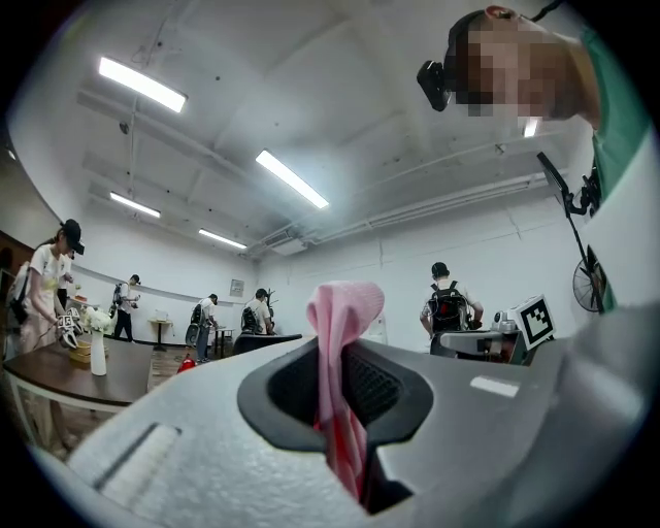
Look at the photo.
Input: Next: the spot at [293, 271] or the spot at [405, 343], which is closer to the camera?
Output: spot at [405, 343]
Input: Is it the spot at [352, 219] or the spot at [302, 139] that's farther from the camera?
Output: spot at [352, 219]
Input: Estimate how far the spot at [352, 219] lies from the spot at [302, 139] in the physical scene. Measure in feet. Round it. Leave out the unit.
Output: 7
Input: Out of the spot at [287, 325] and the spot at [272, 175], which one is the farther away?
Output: spot at [287, 325]
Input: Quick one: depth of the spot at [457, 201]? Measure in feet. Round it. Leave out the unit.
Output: 7
